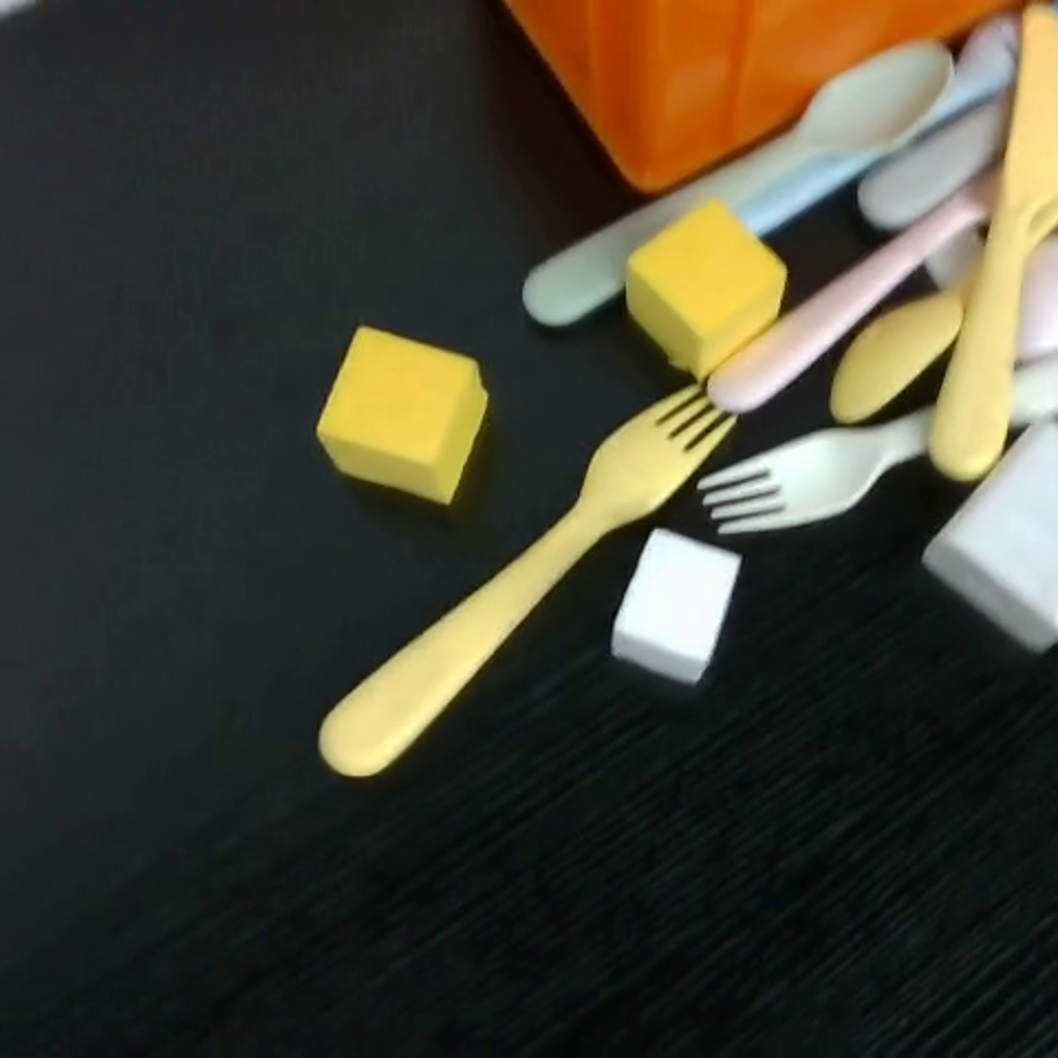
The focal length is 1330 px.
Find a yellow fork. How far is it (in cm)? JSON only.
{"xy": [519, 585], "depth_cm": 39.8}
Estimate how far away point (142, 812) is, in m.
0.383
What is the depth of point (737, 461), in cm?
42.2
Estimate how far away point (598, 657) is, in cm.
39.8
